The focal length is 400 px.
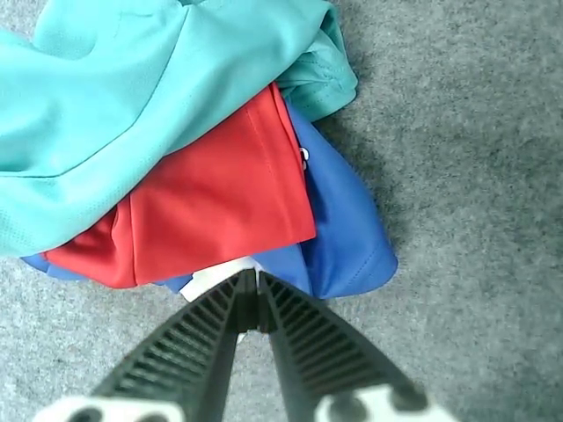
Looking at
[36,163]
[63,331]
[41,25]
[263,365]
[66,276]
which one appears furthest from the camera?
[63,331]

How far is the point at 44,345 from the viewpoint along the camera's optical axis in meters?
0.327

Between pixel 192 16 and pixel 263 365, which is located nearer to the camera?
pixel 192 16

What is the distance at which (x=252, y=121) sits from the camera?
22.4 centimetres

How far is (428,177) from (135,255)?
18.8 centimetres

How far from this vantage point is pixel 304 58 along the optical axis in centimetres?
23.5

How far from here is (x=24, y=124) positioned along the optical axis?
0.189 metres

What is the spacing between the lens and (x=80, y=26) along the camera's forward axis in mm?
215

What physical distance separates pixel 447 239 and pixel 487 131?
74 millimetres

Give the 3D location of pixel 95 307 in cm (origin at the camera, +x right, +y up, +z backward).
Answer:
(-14.8, -7.6, -31.8)

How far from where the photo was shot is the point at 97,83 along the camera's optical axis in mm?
182

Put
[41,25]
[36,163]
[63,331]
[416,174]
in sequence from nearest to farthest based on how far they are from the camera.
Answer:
[36,163] < [41,25] < [416,174] < [63,331]

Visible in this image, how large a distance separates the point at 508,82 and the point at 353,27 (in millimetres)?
106

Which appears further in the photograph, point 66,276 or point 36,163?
point 66,276

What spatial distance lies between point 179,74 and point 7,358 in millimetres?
302

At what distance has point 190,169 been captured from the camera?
203mm

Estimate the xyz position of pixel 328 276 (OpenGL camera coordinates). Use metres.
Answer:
(0.030, -0.040, -0.246)

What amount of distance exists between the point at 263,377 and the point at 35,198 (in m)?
0.193

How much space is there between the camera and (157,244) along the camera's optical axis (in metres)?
0.187

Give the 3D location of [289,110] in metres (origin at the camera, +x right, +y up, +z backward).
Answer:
(0.005, 0.058, -0.228)

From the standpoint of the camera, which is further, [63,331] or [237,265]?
[63,331]

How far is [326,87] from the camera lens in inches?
9.92

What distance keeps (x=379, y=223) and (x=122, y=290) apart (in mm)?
207
